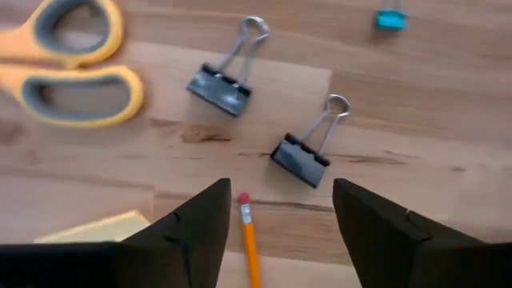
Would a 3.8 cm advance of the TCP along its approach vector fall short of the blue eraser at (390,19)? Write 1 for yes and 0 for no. 1
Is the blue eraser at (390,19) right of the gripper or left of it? right
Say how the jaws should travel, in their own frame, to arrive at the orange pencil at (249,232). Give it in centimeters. left 1.9, then down 6.2, then forward 4.8
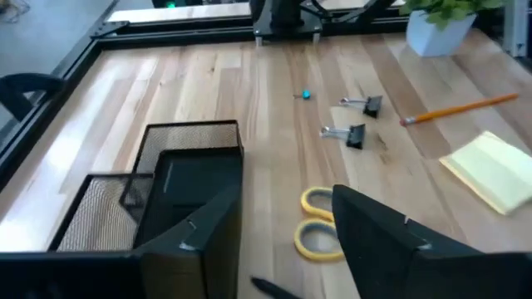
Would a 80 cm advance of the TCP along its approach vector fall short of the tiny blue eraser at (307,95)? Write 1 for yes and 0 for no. 0
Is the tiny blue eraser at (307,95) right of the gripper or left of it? right
